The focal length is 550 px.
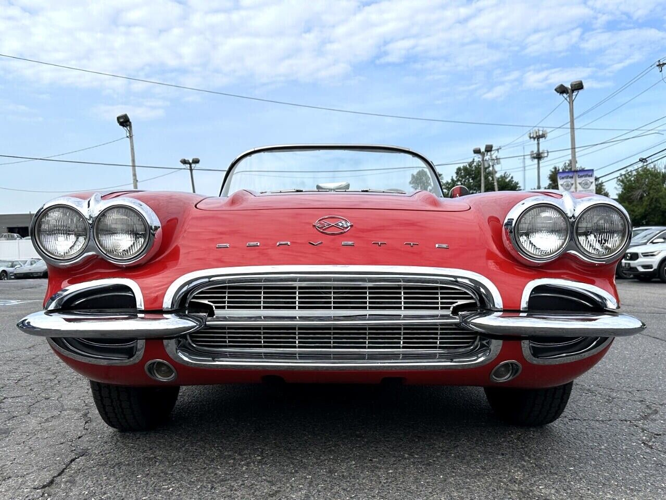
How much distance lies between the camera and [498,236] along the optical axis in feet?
6.86

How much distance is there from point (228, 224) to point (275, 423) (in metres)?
0.92

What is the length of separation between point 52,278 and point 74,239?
19 centimetres

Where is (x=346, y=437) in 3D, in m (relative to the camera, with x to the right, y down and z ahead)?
(0.06, 0.77, 2.23)

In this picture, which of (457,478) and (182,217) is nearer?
(457,478)

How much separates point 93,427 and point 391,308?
4.92ft

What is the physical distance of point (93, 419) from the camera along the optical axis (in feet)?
8.39

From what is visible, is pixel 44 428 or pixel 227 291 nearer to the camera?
pixel 227 291

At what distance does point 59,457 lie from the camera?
209cm

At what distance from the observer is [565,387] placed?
7.27ft

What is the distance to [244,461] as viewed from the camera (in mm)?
2006

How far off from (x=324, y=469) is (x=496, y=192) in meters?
1.43

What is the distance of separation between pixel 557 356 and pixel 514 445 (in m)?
0.46

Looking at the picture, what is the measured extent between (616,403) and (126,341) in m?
2.39

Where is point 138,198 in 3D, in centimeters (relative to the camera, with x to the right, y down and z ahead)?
(-77, -21, 217)

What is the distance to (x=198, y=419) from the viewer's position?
8.16 ft

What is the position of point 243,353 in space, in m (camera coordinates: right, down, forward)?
(-0.31, 0.36, 1.89)

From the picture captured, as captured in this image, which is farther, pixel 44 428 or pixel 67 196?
pixel 44 428

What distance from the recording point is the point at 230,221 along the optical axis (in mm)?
2133

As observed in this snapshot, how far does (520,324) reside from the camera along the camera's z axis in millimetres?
1823

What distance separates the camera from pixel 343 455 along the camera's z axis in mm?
2051
